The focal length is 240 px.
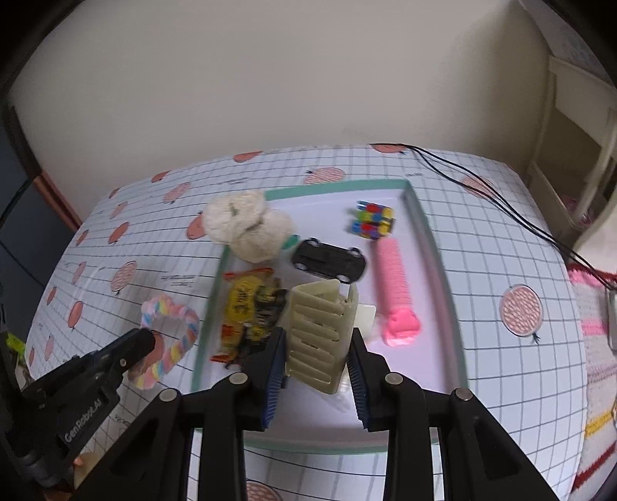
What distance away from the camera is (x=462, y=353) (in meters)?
0.153

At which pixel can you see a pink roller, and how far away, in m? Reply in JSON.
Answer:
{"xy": [393, 277], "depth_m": 0.207}

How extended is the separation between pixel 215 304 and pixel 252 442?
0.143 metres

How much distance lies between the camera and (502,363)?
16.2 centimetres

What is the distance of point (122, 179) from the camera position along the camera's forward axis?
0.620 m

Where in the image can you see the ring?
(173, 335)

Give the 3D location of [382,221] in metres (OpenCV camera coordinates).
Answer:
(0.073, -0.054, 0.236)

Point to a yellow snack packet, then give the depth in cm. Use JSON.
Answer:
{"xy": [243, 305], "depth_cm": 21.6}

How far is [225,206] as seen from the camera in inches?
10.12

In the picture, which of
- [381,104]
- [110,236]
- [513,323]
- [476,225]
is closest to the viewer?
[513,323]

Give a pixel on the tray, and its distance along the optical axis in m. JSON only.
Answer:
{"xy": [420, 227], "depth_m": 0.252}

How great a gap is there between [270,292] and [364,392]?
12.9cm

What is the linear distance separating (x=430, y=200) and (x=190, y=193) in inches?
17.14

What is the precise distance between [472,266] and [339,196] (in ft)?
0.630

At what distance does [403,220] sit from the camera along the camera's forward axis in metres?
0.276

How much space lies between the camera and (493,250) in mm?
232

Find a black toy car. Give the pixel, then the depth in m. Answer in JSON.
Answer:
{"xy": [327, 259], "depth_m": 0.230}

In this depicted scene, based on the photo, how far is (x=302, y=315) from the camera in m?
0.107

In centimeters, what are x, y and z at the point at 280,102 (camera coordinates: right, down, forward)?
(-6.4, -34.7, 39.0)

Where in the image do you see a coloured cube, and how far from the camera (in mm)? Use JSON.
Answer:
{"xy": [373, 223], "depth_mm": 245}

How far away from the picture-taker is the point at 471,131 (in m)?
0.341

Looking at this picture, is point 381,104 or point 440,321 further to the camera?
point 381,104

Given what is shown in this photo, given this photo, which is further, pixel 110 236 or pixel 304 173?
pixel 110 236
